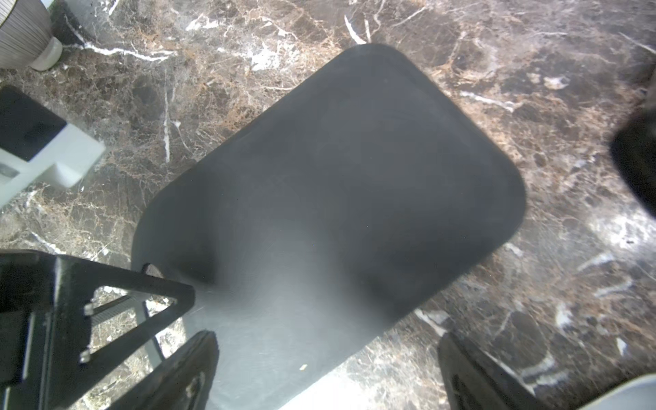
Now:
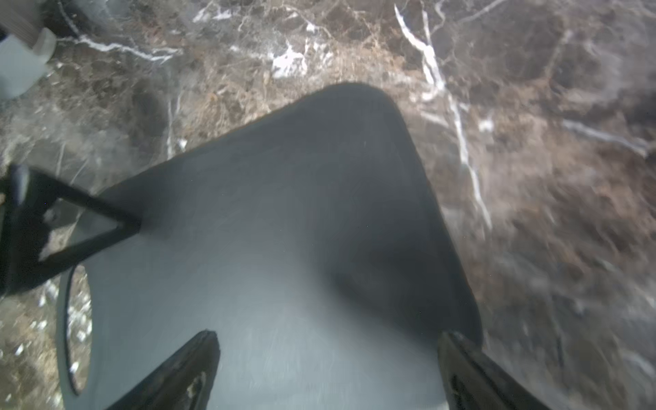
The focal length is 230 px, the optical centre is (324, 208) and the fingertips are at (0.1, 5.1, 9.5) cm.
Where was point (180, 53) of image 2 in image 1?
[175, 54]
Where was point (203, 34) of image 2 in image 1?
[195, 39]
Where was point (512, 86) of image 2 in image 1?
[427, 70]
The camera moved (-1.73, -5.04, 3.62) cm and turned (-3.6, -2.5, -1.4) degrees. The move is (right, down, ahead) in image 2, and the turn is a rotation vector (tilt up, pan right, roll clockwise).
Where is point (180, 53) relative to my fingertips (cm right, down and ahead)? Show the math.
Match in image 1: (175, 54)
Lens distortion: small, but non-square pixels can throw off triangulation
Estimated depth ≈ 21.9 cm
Right of the camera ≈ -13.8 cm
Down from the camera ≈ -13.9 cm
Offset = (right, down, depth) − fingertips = (-13.8, -13.9, 21.9) − (0.1, 5.1, 9.5) = (-13.9, -19.0, 12.4) cm
Between the fingers? no
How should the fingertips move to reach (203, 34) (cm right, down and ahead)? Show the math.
Match in image 1: (195, 39)
Lens distortion: small, but non-square pixels can throw off triangulation
Estimated depth ≈ 21.5 cm
Right of the camera ≈ -11.3 cm
Down from the camera ≈ -15.2 cm
Offset = (right, down, depth) − fingertips = (-11.3, -15.2, 21.5) − (0.1, 5.1, 9.5) = (-11.4, -20.3, 12.0) cm
Between the fingers? no
